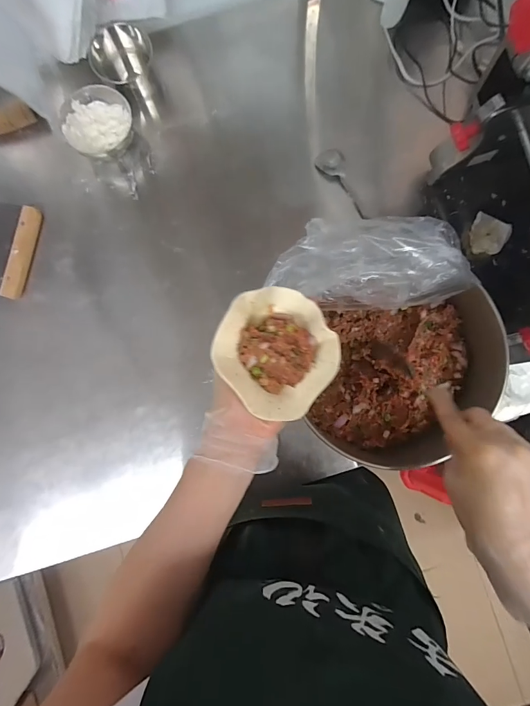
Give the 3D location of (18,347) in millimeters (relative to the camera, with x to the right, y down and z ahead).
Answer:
(-399, -9, 603)

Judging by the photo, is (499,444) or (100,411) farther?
(100,411)

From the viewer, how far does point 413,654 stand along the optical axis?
252mm

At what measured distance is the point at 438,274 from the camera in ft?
1.182

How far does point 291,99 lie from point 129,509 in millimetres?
871

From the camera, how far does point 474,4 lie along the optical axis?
2.041ft

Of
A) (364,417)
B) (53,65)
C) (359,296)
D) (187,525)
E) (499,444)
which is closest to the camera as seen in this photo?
(499,444)

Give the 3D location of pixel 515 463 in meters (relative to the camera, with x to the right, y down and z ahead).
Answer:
(0.193, 0.086, 0.288)

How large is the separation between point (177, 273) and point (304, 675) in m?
0.533

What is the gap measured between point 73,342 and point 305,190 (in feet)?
2.186

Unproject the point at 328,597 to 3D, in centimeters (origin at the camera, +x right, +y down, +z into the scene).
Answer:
(4.9, 18.9, 28.9)

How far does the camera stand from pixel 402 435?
0.469m

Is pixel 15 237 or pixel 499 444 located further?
pixel 15 237

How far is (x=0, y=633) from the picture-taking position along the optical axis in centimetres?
104.2

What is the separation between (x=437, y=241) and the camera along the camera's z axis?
1.353 feet

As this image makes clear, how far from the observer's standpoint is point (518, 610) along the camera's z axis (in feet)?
0.911

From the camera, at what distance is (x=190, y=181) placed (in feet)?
2.020

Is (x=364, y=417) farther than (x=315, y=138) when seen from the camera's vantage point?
No

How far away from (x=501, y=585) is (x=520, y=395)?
36.9 centimetres

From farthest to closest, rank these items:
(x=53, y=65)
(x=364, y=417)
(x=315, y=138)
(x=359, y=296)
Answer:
(x=315, y=138) → (x=53, y=65) → (x=364, y=417) → (x=359, y=296)

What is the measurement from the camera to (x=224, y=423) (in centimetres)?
33.1

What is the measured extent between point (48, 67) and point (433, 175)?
1.982 feet

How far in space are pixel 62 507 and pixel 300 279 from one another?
0.515 m
